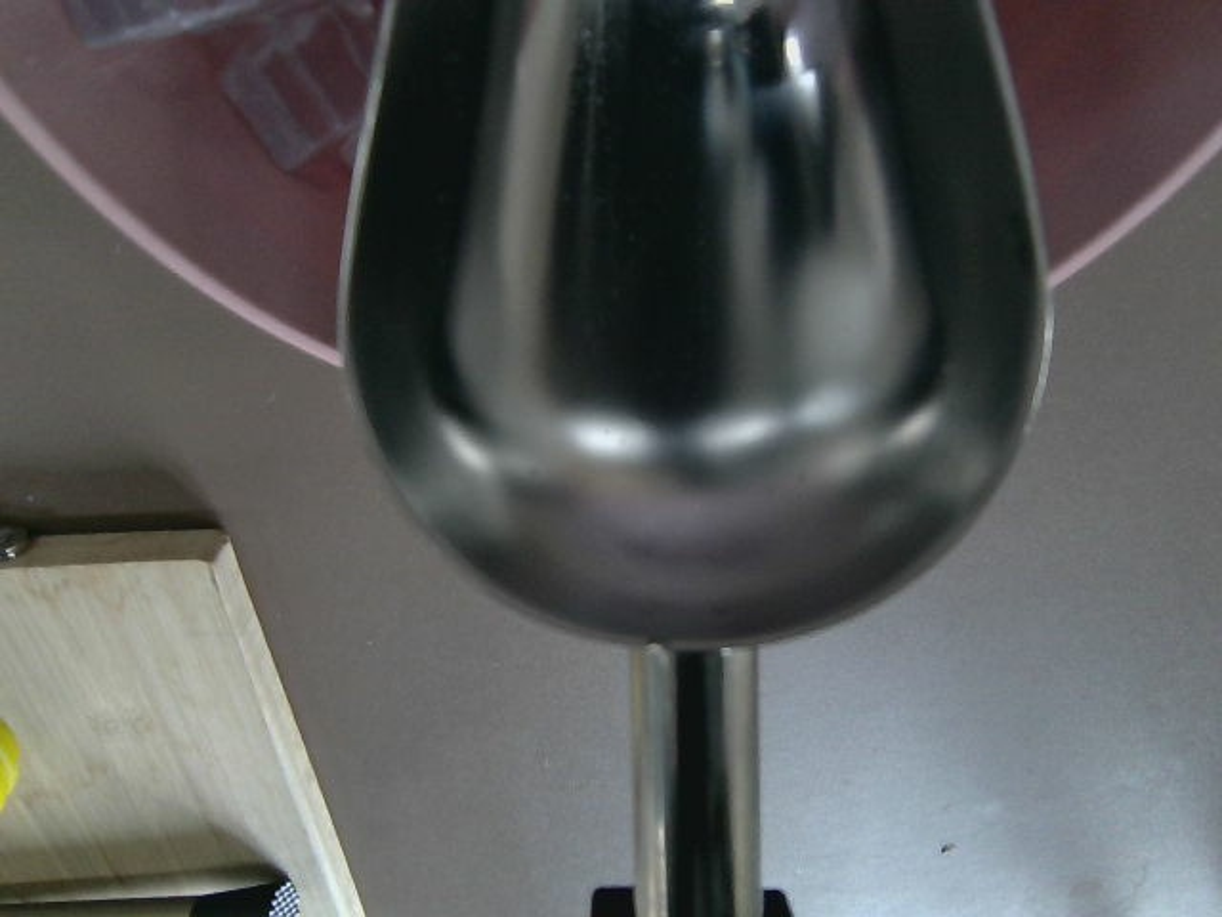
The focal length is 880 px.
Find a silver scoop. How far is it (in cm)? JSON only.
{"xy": [697, 316], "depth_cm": 9.8}
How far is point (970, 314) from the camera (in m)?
0.107
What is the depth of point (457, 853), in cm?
38.7
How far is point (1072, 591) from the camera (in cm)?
31.5
